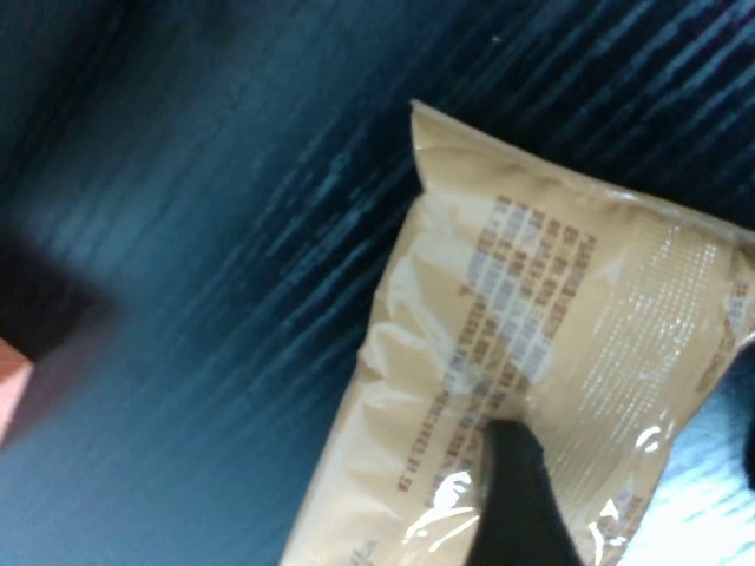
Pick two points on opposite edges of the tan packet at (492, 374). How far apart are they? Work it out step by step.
Actual size ~ 5.1 cm
Edge pixels: (366, 338), (680, 429)
Size in pixels = sqrt((680 - 366)**2 + (429 - 338)**2) = 327 px
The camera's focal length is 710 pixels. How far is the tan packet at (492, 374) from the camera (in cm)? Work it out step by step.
Depth = focal length * actual size / size in pixels = 710 * 5.1 / 327 = 11.1 cm
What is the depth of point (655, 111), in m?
0.108
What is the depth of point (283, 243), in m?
0.129
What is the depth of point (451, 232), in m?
0.111
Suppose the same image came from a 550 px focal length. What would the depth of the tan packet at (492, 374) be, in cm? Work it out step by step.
Depth = focal length * actual size / size in pixels = 550 * 5.1 / 327 = 8.6 cm
